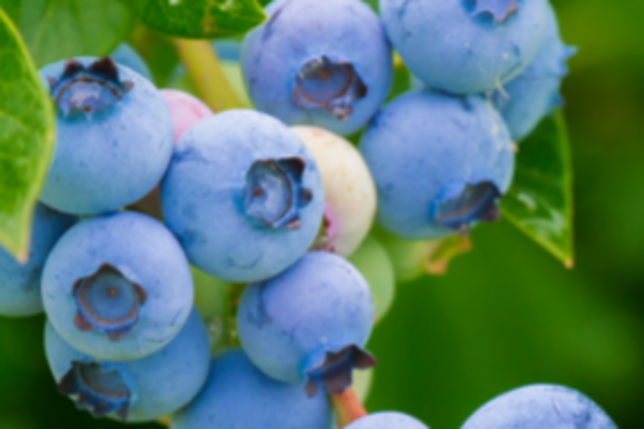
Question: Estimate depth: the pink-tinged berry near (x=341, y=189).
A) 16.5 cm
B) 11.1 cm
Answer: A) 16.5 cm

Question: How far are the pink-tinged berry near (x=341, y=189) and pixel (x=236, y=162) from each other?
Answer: 1.5 cm

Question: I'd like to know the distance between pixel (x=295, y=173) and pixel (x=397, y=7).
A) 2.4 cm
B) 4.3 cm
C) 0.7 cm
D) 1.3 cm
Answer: A) 2.4 cm

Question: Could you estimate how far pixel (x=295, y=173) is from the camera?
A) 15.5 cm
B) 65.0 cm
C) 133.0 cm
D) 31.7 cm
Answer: A) 15.5 cm

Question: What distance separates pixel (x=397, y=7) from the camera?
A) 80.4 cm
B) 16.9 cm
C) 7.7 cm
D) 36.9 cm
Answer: B) 16.9 cm

